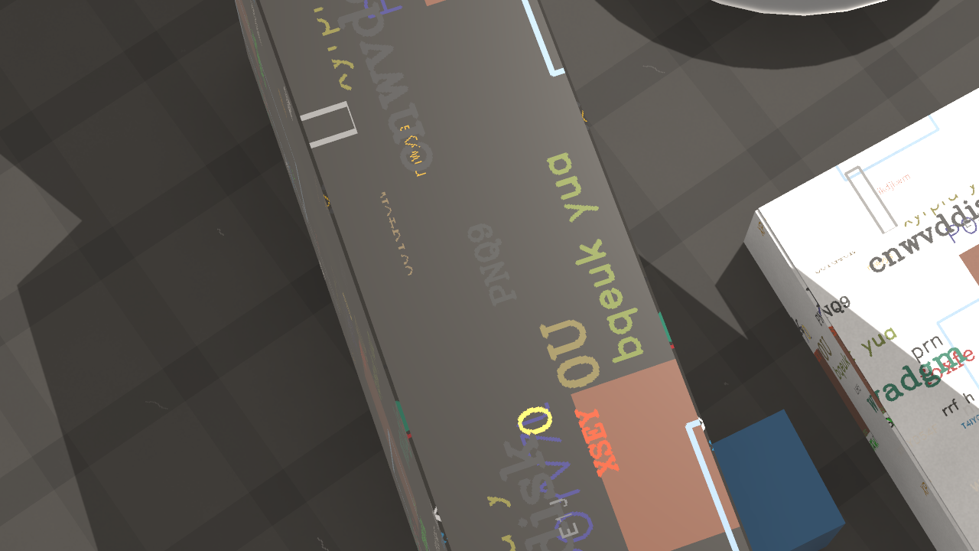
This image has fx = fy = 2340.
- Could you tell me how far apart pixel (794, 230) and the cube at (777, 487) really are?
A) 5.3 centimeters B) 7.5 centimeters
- B
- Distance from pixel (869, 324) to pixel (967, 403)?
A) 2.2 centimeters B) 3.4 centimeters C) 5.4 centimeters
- B
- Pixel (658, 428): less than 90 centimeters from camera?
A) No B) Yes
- B
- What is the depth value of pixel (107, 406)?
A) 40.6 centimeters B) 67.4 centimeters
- B
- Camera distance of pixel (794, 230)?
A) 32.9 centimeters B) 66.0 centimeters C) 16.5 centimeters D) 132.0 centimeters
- B
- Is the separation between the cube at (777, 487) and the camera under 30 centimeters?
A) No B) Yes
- A
